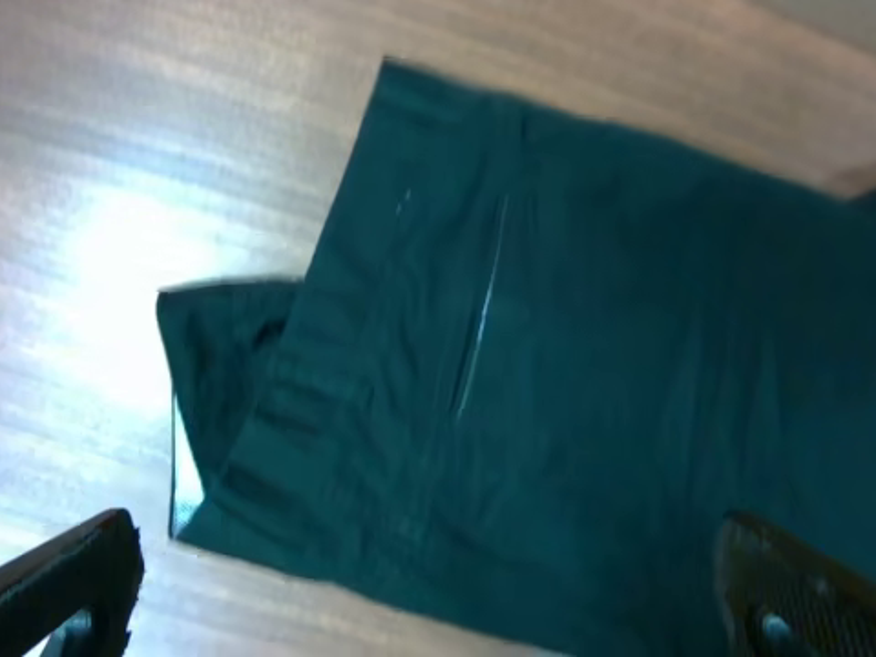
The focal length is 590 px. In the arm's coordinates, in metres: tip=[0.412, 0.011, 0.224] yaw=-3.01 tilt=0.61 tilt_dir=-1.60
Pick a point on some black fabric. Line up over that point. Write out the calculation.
Black fabric: at (606, 344)
Where the gripper would land: (383, 454)
Error right in the image ≈ 0.128 m
Error up in the image ≈ 0.064 m
Image right, in the arm's axes = (cos(yaw), sin(yaw)) = (cos(-3.01), sin(-3.01)) = (-0.991, -0.131)
Image up, in the arm's axes = (-sin(yaw), cos(yaw)) = (0.131, -0.991)
Move = error right · image right + error up · image up = 0.128 · (-0.991, -0.131) + 0.064 · (0.131, -0.991) = (-0.118, -0.080) m
Goal = tip + move = (0.412, 0.011) + (-0.118, -0.080) = (0.294, -0.069) m
Distance to move = √((-0.118)² + (-0.080)²) = 0.143 m
Lined up before moving (within 0.02 m)? 0.143 ≥ 0.02, so no
